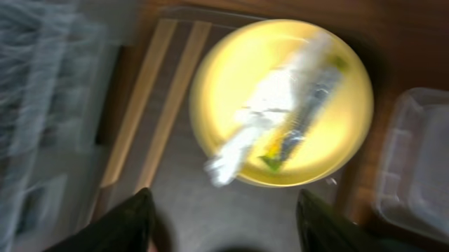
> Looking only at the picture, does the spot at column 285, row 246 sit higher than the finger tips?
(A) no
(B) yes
(A)
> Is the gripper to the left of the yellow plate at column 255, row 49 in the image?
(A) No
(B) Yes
(B)
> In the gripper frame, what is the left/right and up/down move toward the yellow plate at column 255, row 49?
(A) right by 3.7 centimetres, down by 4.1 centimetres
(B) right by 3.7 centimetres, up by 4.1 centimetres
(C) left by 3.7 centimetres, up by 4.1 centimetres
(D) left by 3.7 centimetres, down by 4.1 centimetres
(B)
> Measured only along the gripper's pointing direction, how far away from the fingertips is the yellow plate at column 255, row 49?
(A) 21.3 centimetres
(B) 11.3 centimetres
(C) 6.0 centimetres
(A)
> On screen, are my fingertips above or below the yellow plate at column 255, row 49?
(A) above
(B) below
(B)
